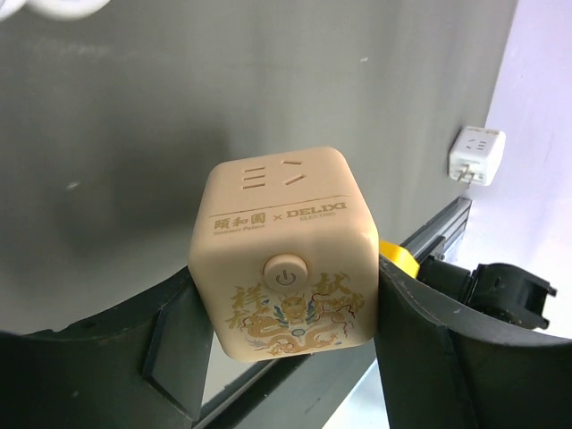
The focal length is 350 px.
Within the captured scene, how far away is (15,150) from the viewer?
0.096m

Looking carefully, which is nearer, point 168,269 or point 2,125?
point 2,125

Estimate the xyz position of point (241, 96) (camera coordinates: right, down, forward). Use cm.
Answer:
(-2.2, -5.3, 15.6)

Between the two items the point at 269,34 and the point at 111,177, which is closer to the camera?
the point at 111,177

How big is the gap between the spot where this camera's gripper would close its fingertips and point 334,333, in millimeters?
42

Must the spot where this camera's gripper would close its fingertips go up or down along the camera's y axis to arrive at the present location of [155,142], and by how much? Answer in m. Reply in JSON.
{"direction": "up", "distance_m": 0.046}

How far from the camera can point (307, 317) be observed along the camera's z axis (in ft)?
0.360

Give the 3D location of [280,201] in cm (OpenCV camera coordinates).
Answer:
(-0.3, -0.4, 10.9)

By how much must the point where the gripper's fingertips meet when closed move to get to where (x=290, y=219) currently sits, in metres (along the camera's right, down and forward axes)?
(-0.001, -0.018, -0.048)

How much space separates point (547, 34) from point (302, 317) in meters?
0.726

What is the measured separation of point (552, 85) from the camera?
60.1cm

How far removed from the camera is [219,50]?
0.459ft

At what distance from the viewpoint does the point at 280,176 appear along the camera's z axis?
122mm

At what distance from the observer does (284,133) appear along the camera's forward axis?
0.188 meters

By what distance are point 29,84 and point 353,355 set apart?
1.231 feet

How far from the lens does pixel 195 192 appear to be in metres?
0.151

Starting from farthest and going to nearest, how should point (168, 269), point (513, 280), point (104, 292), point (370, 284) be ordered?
1. point (513, 280)
2. point (168, 269)
3. point (104, 292)
4. point (370, 284)

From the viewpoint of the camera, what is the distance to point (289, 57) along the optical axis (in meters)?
0.174

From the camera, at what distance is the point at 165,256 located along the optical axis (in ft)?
0.485

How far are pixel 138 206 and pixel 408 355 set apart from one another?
10.5 centimetres

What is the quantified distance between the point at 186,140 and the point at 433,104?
0.316 m

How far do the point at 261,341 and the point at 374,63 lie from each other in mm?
210

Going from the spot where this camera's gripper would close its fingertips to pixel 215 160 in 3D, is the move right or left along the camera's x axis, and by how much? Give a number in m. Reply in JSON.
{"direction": "left", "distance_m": 0.034}

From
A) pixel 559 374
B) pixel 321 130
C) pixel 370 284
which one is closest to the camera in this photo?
pixel 559 374

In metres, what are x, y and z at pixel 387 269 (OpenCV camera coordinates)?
(0.033, 0.019, 0.121)

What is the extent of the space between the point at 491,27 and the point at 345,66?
39.7 centimetres
